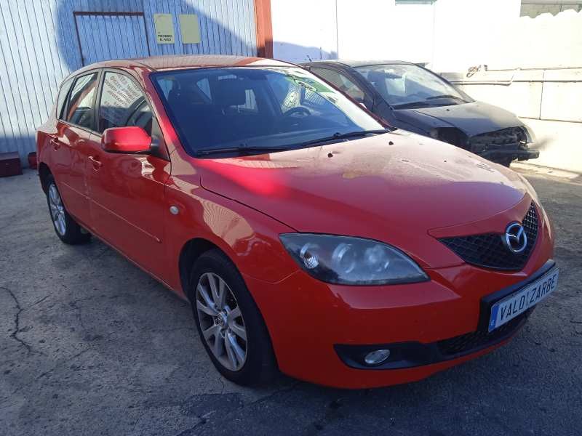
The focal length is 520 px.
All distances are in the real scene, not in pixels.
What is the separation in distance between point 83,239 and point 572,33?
8.21 m

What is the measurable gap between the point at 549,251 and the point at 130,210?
2.42m

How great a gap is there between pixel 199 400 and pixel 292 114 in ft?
6.23

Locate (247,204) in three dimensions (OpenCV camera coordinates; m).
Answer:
(-0.20, -0.06, 2.38)

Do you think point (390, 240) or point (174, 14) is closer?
point (390, 240)

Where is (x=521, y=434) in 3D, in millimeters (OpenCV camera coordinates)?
(998, 938, 2236)

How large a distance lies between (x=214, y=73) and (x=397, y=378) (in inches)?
90.6

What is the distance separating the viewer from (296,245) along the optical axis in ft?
7.07

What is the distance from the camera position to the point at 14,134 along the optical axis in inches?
345

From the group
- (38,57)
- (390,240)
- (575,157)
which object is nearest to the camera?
(390,240)

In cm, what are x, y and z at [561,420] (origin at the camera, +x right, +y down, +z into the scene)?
(121, 91, 231)

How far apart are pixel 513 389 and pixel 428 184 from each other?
1.09 m

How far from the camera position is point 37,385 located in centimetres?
276

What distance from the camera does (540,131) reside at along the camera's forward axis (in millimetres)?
7473

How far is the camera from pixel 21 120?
8.80 metres

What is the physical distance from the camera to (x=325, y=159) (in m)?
2.81

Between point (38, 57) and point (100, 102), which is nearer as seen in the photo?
point (100, 102)

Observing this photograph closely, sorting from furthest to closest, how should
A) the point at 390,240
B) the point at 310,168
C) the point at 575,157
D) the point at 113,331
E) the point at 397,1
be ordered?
1. the point at 397,1
2. the point at 575,157
3. the point at 113,331
4. the point at 310,168
5. the point at 390,240

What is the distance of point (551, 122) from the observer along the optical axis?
7.32 m

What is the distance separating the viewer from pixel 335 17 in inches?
431

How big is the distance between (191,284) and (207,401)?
61 cm

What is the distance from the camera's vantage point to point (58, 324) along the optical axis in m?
3.42

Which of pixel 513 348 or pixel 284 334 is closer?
pixel 284 334
